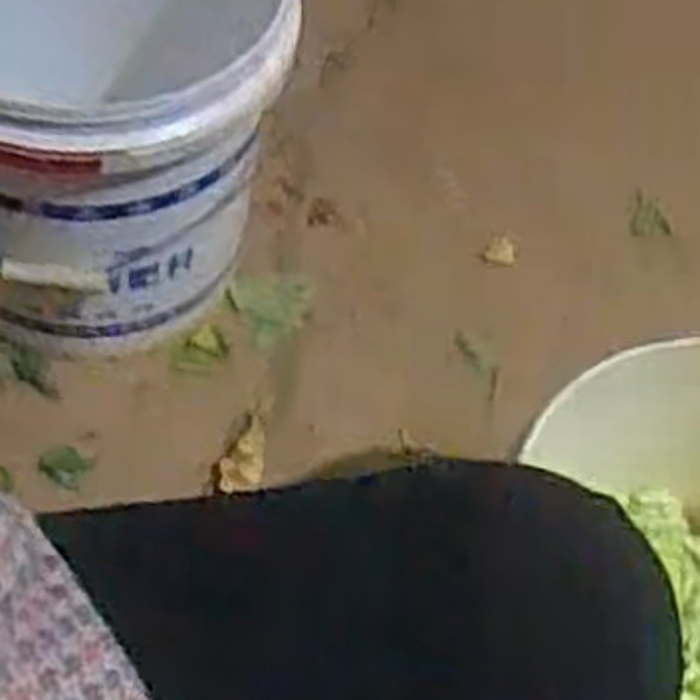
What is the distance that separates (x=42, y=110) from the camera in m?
0.719

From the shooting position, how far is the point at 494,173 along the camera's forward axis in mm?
1162

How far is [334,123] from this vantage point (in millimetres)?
1141

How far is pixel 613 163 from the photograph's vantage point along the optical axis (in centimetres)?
115.7

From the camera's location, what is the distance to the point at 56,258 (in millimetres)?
810

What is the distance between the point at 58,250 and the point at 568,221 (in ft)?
1.644

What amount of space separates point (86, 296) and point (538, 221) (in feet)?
1.488

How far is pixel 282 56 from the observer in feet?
2.590

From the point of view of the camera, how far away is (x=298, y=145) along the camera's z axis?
112.9cm

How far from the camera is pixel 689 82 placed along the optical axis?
118.2 centimetres

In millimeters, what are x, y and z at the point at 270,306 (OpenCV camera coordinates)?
(-57, -31, 952)

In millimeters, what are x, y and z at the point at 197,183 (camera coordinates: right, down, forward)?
(-93, -101, 803)

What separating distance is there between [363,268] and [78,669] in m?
0.683

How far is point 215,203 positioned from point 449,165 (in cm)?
36.0

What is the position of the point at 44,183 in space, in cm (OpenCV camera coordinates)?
(-17.6, -9.6, 75.6)

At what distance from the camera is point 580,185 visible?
115.1 cm
